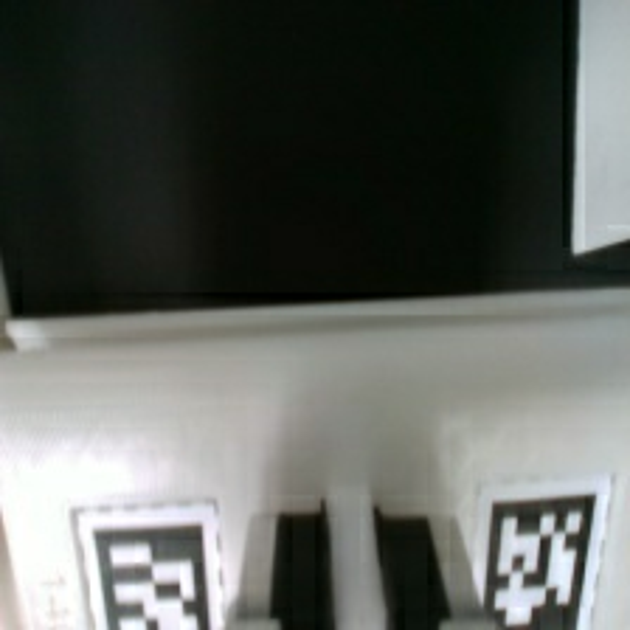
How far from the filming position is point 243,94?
0.387ft

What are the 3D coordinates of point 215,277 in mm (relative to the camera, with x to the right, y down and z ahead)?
(-30, -5, 127)

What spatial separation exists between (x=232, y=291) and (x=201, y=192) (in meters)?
0.018

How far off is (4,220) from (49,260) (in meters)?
0.013

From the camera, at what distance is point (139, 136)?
0.119 meters

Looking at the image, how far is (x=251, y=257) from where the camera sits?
0.413 ft

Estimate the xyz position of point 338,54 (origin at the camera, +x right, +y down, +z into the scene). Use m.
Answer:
(0.005, -0.038, 0.117)

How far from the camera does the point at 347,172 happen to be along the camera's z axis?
123 mm

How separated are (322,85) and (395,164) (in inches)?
0.92

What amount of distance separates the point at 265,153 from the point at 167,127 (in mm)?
26

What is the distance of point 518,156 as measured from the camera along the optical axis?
0.124m

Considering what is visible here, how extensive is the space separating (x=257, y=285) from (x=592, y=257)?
0.319 ft

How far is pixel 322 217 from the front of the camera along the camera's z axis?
0.125 m

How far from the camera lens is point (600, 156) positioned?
0.409ft

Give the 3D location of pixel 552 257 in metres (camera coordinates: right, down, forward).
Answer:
(0.068, -0.009, 0.130)

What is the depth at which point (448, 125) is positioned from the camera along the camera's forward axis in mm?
122

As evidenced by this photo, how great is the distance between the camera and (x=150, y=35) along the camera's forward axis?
0.374ft

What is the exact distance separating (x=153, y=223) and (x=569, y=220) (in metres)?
0.118
